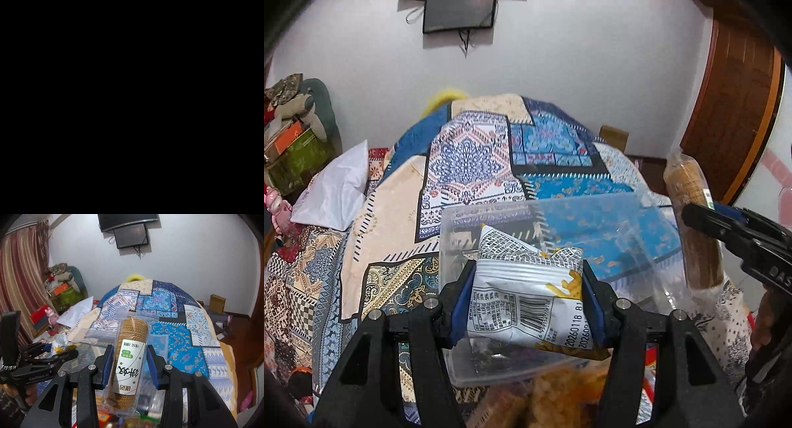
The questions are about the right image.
What's the distance between the spot at pixel (467,195) and the chip packet at (531,296)? I need it in mm. -> About 246 mm apart.
Estimate depth: the chip packet at (531,296). I need it in mm. -> It's about 91 mm away.
Is the spot at pixel (415,192) more in the foreground than the spot at pixel (544,241)? Write 1 for yes and 0 for no. -> 0
Camera-to-spot at pixel (462,172) range? I need it in mm. -> Maybe 367 mm.
Estimate the true distance between the spot at pixel (415,192) and the spot at pixel (474,165). I need it in mm. -> It comes to 129 mm.
How far are the spot at pixel (555,81) and the spot at pixel (462,172) from each other? I need it in mm. -> Best guess: 1129 mm.
Not the pixel distance, the real one: how far is the spot at pixel (544,241) from the spot at pixel (534,333)? I need it in mm. -> It comes to 177 mm.
Tell me how far into the scene the spot at pixel (555,81) sits, measured from the camera. I need it in mm. -> Depth: 1122 mm.
